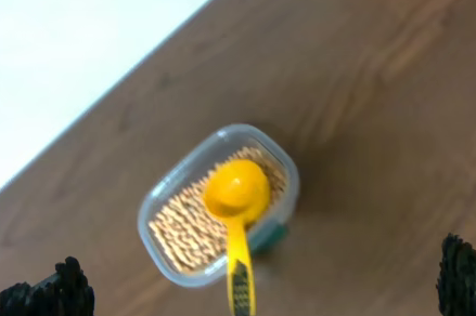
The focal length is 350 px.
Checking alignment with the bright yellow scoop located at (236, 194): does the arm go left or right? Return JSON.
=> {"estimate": "left"}
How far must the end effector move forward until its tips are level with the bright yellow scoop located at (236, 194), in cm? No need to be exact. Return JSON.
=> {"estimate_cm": 23}
